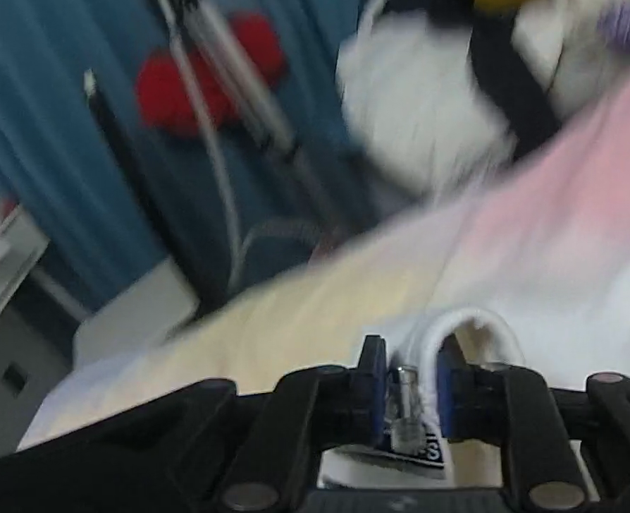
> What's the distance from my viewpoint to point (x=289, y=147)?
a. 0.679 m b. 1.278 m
b.
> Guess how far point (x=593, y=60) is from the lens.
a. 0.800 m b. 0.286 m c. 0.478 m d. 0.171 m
a.
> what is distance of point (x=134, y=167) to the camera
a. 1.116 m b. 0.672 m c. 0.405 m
a.
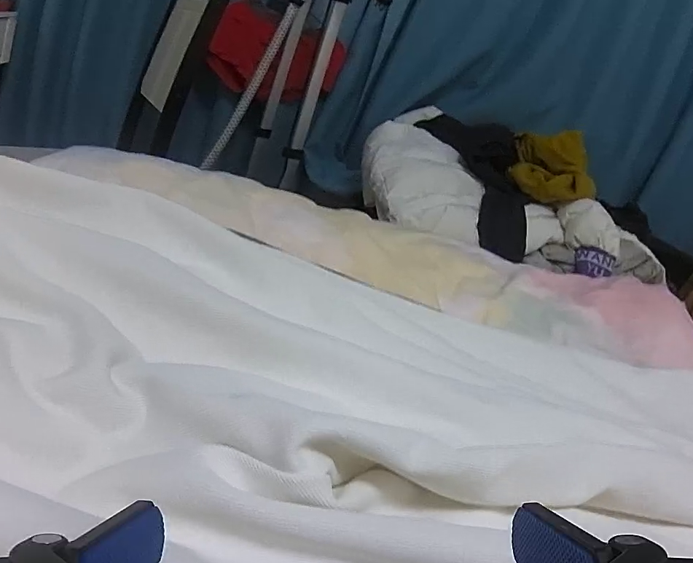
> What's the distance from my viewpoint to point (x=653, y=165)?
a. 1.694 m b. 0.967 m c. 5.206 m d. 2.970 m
a.
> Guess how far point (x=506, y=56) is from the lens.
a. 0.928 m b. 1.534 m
b.
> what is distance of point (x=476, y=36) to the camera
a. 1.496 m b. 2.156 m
a.
